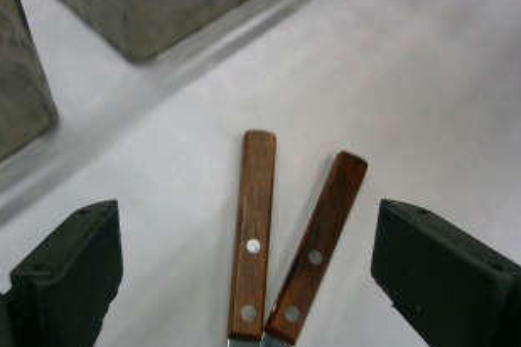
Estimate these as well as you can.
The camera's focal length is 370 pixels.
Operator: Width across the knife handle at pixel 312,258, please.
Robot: 0.6 in
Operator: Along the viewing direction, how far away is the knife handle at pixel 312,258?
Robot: 6.1 in
